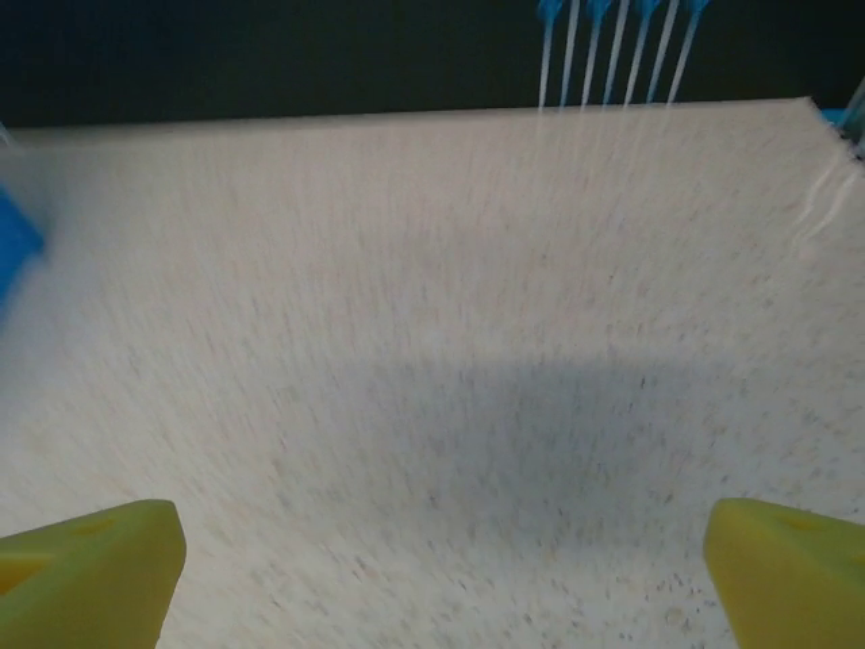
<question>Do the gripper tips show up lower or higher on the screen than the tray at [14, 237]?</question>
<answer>lower</answer>
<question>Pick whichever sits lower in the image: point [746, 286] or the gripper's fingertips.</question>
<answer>the gripper's fingertips</answer>
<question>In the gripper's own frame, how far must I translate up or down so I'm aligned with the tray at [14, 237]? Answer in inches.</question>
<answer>down by 1.2 inches</answer>
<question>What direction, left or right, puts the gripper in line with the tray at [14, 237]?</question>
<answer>left</answer>
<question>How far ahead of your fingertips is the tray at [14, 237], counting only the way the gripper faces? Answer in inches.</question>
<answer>about 11.2 inches</answer>
